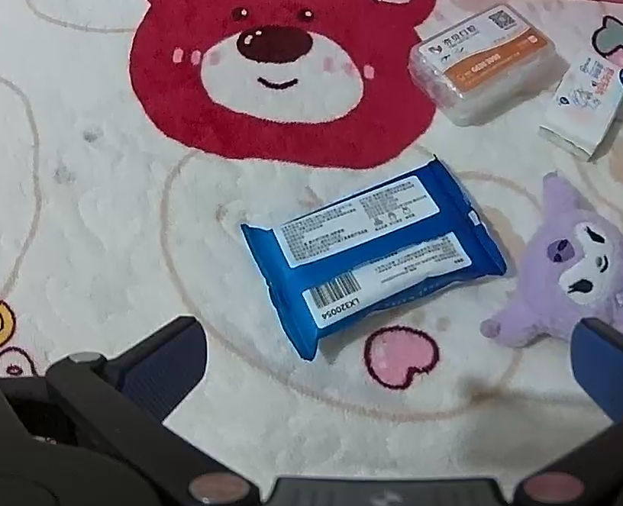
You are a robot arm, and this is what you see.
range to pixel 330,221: 31 cm.
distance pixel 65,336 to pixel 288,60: 23 cm.
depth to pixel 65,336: 31 cm.
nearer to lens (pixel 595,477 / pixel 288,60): Pixel 595,477.
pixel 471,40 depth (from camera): 34 cm.
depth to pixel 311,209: 33 cm.
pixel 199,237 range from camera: 33 cm.
